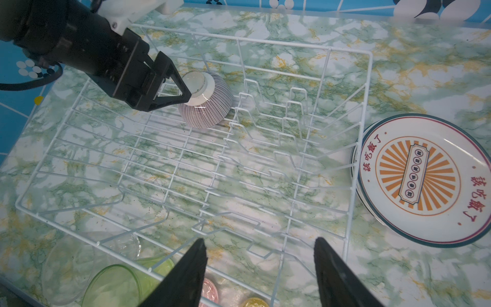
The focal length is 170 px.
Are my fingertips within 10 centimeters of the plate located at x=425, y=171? nope
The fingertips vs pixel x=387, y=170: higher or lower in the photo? lower
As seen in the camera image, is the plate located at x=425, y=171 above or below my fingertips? above
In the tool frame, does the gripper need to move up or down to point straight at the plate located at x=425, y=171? down
